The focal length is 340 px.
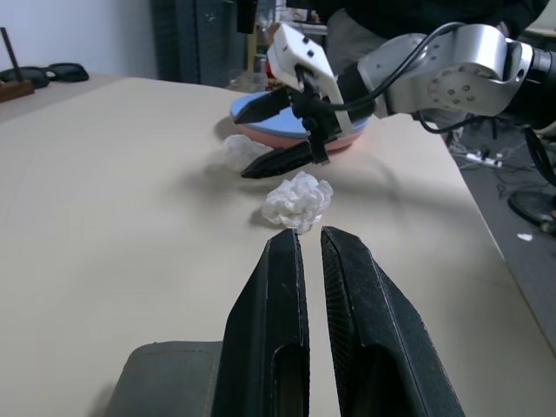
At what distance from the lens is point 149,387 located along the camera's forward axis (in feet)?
0.481

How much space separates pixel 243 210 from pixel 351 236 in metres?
0.240

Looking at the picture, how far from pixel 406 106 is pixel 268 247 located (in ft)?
0.925

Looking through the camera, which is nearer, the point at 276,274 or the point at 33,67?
the point at 276,274

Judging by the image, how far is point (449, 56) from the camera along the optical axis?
27.7cm

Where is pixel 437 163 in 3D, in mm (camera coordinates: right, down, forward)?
(203, -60, 438)

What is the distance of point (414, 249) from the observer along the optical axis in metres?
0.290

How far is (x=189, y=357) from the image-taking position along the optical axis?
0.158 m

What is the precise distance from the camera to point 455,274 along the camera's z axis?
27.0cm

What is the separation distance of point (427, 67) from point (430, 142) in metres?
0.231

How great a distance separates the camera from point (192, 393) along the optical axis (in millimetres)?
146

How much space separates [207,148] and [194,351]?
30.9 cm

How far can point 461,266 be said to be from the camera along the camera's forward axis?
0.278 metres

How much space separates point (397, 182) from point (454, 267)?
5.29 inches

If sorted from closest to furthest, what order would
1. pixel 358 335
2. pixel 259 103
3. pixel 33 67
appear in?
pixel 358 335, pixel 259 103, pixel 33 67

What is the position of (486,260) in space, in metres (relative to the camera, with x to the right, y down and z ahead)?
(0.175, 0.042, 0.287)

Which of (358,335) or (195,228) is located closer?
(358,335)

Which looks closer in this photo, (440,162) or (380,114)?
(380,114)

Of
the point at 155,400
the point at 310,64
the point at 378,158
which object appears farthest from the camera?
the point at 378,158

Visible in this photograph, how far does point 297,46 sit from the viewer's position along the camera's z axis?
0.268 m

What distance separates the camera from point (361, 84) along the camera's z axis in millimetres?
307

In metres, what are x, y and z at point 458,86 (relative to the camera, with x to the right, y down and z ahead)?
(0.149, -0.104, 0.283)

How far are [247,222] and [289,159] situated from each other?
8.7cm
